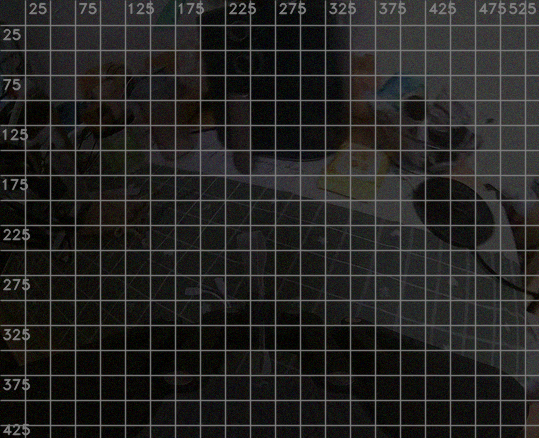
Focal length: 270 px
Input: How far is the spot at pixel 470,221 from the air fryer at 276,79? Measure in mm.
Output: 369 mm
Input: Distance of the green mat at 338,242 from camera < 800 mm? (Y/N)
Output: Y
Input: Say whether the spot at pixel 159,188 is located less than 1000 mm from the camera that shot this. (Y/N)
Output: Y
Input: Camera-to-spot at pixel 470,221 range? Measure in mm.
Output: 349 mm
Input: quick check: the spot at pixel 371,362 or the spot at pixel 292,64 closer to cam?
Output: The spot at pixel 371,362
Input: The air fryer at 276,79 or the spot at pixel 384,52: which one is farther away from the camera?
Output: The spot at pixel 384,52
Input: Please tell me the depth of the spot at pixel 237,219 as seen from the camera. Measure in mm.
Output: 412 mm
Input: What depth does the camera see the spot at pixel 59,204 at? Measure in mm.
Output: 503 mm
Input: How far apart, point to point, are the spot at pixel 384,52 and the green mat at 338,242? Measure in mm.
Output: 519 mm
